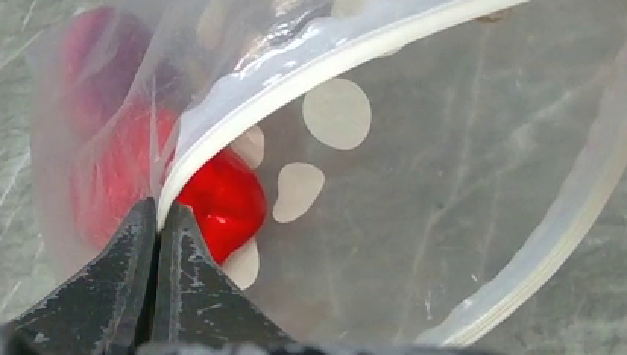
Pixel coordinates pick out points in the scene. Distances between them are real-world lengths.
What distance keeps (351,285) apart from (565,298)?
102 millimetres

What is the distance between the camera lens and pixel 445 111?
1.304ft

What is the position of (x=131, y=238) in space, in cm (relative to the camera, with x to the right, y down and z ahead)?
(-3.2, 1.1, 11.3)

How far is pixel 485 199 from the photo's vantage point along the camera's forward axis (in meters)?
0.38

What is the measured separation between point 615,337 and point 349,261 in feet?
0.42

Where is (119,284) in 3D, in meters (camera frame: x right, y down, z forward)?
(-0.028, 0.016, 0.092)

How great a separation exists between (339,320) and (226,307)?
0.28 meters

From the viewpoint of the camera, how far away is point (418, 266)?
36.6 cm

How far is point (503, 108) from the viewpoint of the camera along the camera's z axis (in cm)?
39.6

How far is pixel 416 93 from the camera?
40.3 centimetres

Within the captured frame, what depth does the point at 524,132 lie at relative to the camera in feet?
1.29

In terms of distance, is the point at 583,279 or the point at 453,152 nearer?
the point at 583,279

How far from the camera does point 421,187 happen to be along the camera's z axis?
384 millimetres

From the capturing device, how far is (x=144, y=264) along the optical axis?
0.337 ft

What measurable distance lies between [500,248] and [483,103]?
0.274 feet
